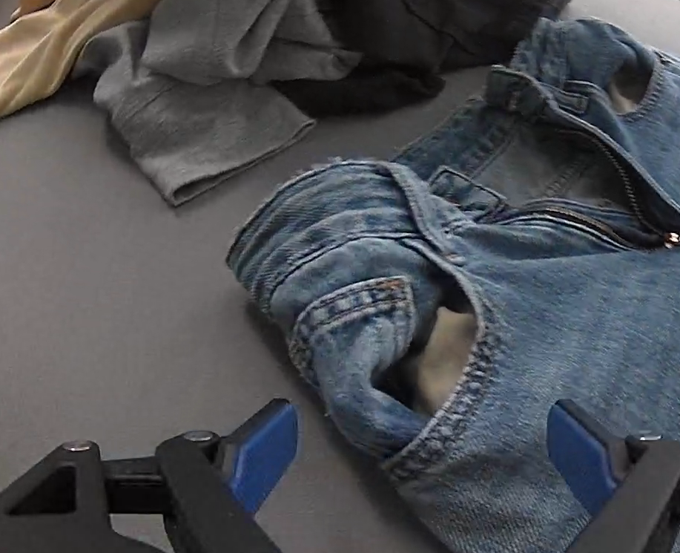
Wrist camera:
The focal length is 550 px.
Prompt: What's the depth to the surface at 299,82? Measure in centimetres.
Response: The z-distance from the camera to the surface at 299,82 is 31.1 cm.

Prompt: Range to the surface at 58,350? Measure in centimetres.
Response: From where the picture was taken, the surface at 58,350 is about 22.7 cm away.

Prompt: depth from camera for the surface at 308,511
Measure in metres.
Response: Along the camera's viewing axis, the surface at 308,511 is 0.186 m out.

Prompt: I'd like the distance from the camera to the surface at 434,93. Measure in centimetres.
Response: From the lens, the surface at 434,93 is about 32.8 cm away.

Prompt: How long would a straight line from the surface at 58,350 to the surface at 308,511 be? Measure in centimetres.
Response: The surface at 308,511 lies at a distance from the surface at 58,350 of about 13.3 cm.

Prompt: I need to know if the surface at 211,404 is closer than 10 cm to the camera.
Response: No

